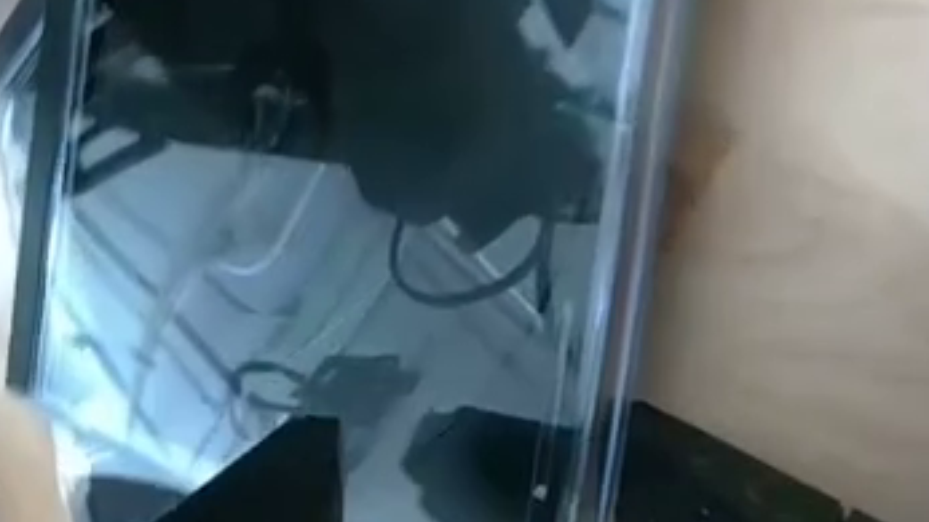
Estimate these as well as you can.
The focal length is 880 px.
Determine the lateral and vertical displacement of the end effector required to align it with the case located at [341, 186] in the tool frame. I need it in inches.
Left by 0.8 inches and up by 0.9 inches

The case — how far ahead of the fingertips along the approach axis? I need it in inches.
Approx. 1.4 inches

